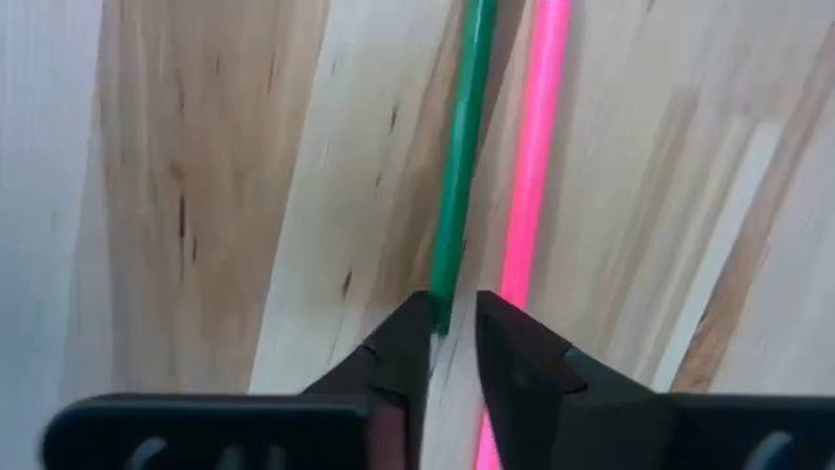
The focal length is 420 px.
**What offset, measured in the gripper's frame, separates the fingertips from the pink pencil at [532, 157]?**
To get to the pink pencil at [532, 157]: 1.9 cm to the right, 3.8 cm up and 1.3 cm forward.

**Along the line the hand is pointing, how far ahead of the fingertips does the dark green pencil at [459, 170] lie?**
It's 0.7 cm.

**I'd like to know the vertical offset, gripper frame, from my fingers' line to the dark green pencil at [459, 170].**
Jog 3.6 cm up.

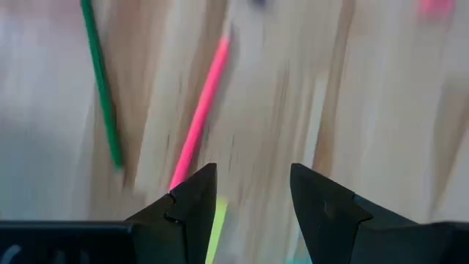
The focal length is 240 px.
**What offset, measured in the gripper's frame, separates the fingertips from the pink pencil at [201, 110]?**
To get to the pink pencil at [201, 110]: 3.6 cm to the left, 1.1 cm up and 7.9 cm forward.

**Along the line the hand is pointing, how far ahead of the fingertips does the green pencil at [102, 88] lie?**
It's 8.1 cm.

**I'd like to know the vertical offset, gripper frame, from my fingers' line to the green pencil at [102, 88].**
Jog 2.7 cm up.

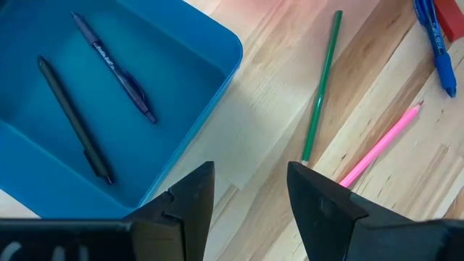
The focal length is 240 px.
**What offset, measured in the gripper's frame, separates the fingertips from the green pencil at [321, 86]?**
To get to the green pencil at [321, 86]: 7.9 cm to the right, 1.8 cm up and 14.5 cm forward.

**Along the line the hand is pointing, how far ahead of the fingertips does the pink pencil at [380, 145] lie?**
It's 11.9 cm.

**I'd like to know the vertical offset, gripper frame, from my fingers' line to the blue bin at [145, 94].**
Jog 1.1 cm up.

